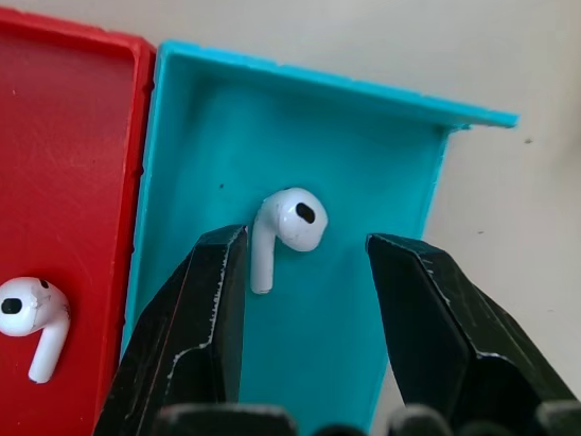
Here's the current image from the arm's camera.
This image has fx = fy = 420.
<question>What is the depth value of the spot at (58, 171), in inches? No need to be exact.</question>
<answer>4 in from the camera.</answer>
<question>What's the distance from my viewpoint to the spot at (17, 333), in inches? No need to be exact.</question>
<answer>I'd estimate 4 in.</answer>
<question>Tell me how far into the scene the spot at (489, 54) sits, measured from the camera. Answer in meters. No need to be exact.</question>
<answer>That's 0.11 m.</answer>
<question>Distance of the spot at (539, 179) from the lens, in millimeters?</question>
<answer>Depth: 118 mm.</answer>
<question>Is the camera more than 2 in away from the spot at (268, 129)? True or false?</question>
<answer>true</answer>
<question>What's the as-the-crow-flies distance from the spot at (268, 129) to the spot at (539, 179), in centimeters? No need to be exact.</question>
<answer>I'd say 8 cm.</answer>
